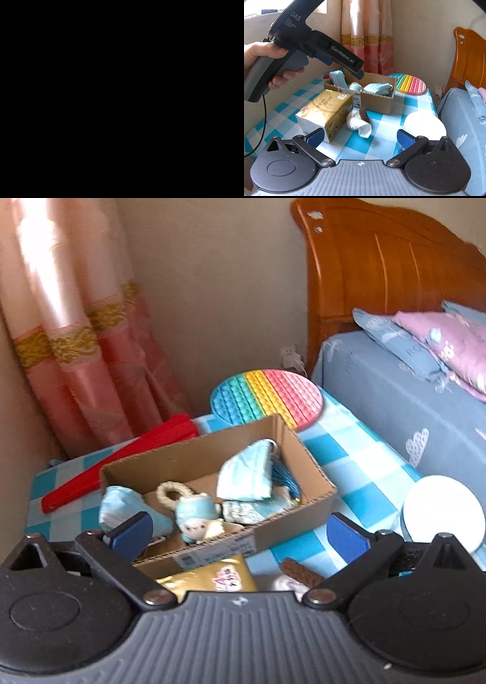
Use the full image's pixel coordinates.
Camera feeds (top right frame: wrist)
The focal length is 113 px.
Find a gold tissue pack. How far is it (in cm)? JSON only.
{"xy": [325, 110], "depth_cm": 25.1}
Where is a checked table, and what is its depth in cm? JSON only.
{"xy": [414, 104], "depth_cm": 38.3}
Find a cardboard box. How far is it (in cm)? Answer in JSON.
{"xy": [374, 100], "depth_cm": 31.7}
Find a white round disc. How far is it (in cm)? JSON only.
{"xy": [424, 125], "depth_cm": 20.0}
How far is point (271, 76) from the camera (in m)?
0.118
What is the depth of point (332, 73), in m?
0.372
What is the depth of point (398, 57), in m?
1.052
